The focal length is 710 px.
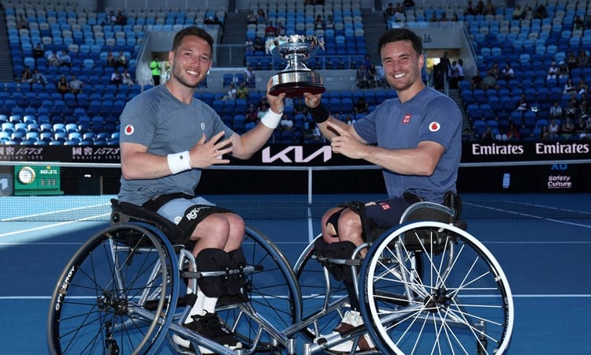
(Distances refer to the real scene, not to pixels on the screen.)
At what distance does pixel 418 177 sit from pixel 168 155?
129cm

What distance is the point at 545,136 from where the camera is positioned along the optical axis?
18.9 metres

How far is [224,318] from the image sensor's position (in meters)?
4.73

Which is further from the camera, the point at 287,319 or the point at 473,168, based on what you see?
the point at 473,168

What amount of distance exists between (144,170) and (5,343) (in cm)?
144

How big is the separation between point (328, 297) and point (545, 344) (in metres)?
1.30

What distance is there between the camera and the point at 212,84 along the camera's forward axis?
23.9 m

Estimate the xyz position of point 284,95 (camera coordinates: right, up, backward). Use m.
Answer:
(-0.06, 0.46, -4.02)

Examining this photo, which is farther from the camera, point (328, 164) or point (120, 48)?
point (120, 48)

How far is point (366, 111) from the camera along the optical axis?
20.4 m

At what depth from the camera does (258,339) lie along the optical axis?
354 cm

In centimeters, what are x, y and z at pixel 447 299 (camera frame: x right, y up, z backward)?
(71, -57, -330)

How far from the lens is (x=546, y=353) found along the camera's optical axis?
3.80m

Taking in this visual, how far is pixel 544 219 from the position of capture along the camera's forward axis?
11.6m

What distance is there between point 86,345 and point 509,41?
24717 millimetres

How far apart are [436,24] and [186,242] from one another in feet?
81.5

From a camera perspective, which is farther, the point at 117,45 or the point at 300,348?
the point at 117,45

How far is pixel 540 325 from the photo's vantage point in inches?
175

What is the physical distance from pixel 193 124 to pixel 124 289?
1023mm

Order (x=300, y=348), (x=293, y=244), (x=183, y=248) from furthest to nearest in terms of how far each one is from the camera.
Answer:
1. (x=293, y=244)
2. (x=300, y=348)
3. (x=183, y=248)

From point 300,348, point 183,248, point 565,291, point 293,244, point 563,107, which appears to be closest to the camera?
point 183,248

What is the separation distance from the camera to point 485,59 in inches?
972

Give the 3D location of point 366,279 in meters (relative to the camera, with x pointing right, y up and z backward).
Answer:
(0.31, -0.44, -3.06)
